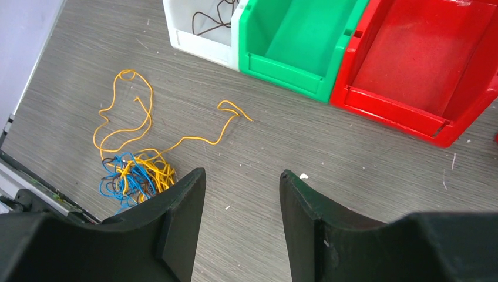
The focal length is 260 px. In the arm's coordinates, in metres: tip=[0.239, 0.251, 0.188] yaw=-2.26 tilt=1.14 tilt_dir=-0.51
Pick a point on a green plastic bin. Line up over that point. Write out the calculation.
Green plastic bin: pixel (295, 32)
Where the gripper would land: (292, 189)
Offset right in the image: about 0.014 m
Offset up in the image: about 0.206 m
Image right, in the arm's axes = (cos(yaw), sin(yaw)) = (cos(-2.26), sin(-2.26)) = (-0.636, -0.772)
Image up, in the arm's axes = (-sin(yaw), cos(yaw)) = (0.772, -0.636)
Move = offset right * image right + offset up * image up = 0.014 * (-0.636, -0.772) + 0.206 * (0.772, -0.636) = (0.150, -0.142) m
Target = tip + move = (0.239, 0.251) + (0.150, -0.142) = (0.389, 0.109) m
Distance to move = sqrt(0.150^2 + (-0.142)^2) = 0.207 m
Lined up before moving (within 0.02 m)? 0.207 >= 0.02, so no
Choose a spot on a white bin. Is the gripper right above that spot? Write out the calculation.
White bin: pixel (213, 45)
Where the gripper would land: (292, 189)
Offset right in the image: about -0.086 m
Offset up in the image: about 0.183 m
Image right, in the arm's axes = (cos(yaw), sin(yaw)) = (cos(-2.26), sin(-2.26)) = (-0.636, -0.772)
Image up, in the arm's axes = (-sin(yaw), cos(yaw)) = (0.772, -0.636)
Move = offset right * image right + offset up * image up = -0.086 * (-0.636, -0.772) + 0.183 * (0.772, -0.636) = (0.196, -0.050) m
Target = tip + move = (0.239, 0.251) + (0.196, -0.050) = (0.435, 0.201) m
Distance to move = sqrt(0.196^2 + (-0.050)^2) = 0.202 m
Lined up (within 0.02 m)? 0.202 >= 0.02, so no
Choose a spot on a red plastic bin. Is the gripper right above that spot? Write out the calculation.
Red plastic bin: pixel (417, 80)
Where the gripper would land: (292, 189)
Offset right in the image: about 0.145 m
Offset up in the image: about 0.116 m
Image right, in the arm's axes = (cos(yaw), sin(yaw)) = (cos(-2.26), sin(-2.26)) = (-0.636, -0.772)
Image up, in the arm's axes = (-sin(yaw), cos(yaw)) = (0.772, -0.636)
Move = offset right * image right + offset up * image up = 0.145 * (-0.636, -0.772) + 0.116 * (0.772, -0.636) = (-0.003, -0.186) m
Target = tip + move = (0.239, 0.251) + (-0.003, -0.186) = (0.236, 0.065) m
Distance to move = sqrt((-0.003)^2 + (-0.186)^2) = 0.186 m
Lined up (within 0.02 m)? 0.186 >= 0.02, so no
